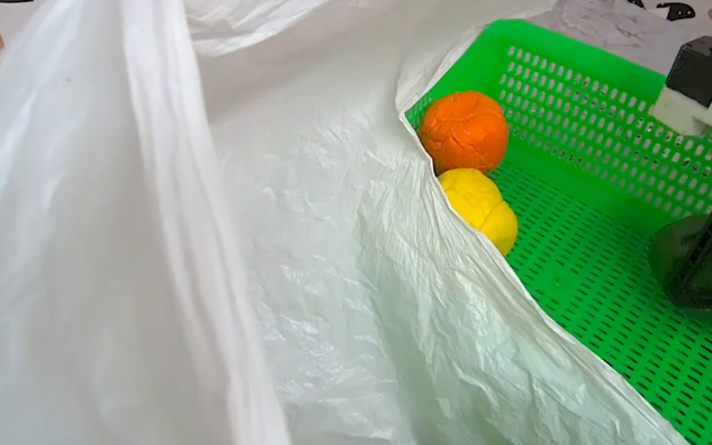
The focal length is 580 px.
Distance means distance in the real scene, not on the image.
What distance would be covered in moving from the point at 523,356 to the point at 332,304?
8.8cm

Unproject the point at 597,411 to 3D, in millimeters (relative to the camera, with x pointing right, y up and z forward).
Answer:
(94, -69, 228)

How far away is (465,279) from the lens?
0.247 metres

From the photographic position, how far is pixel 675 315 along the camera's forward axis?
0.406 metres

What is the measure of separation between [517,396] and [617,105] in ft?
0.917

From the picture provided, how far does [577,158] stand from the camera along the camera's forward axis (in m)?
0.473

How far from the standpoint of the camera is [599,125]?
45.1cm

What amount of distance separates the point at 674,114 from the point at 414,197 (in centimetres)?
20.2

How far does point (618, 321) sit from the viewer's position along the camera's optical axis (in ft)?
1.315

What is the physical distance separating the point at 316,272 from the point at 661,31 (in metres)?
0.565

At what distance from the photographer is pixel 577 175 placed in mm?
477

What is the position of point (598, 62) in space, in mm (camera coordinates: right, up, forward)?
(184, 115, 434)

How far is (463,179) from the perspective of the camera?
394 mm

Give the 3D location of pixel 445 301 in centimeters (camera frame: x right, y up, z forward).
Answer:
(3.9, -3.2, 25.2)

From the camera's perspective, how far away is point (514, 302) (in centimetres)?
23.6

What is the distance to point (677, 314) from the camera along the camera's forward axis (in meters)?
0.407
